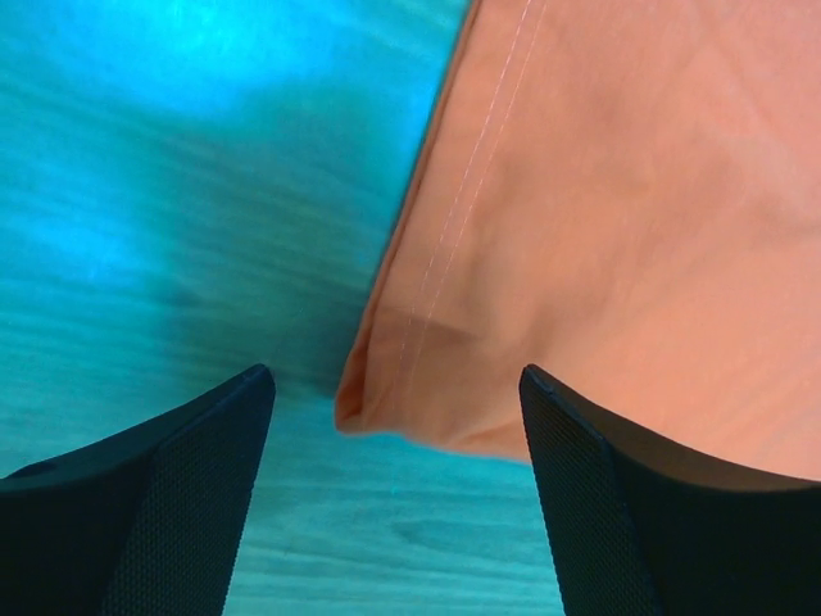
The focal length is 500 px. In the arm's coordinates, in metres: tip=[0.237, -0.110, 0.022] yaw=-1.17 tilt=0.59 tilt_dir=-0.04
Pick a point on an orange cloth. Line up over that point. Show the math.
Orange cloth: pixel (608, 227)
Spot straight below the gripper: (383, 360)
Offset right in the picture ~ 0.077 m
Offset up in the picture ~ 0.038 m
Picture right, in the arm's axes = (cos(yaw), sin(yaw)) = (cos(-1.17), sin(-1.17)) = (0.390, -0.921)
Picture up, in the arm's axes = (-sin(yaw), cos(yaw)) = (0.921, 0.390)
Move = offset right * picture right + offset up * picture up = 0.077 * (0.390, -0.921) + 0.038 * (0.921, 0.390) = (0.065, -0.056) m
Target = tip + move = (0.237, -0.110) + (0.065, -0.056) = (0.302, -0.166) m
Length of the move = sqrt(0.065**2 + (-0.056)**2) = 0.086 m
Already lined up (within 0.02 m)? 0.086 >= 0.02, so no
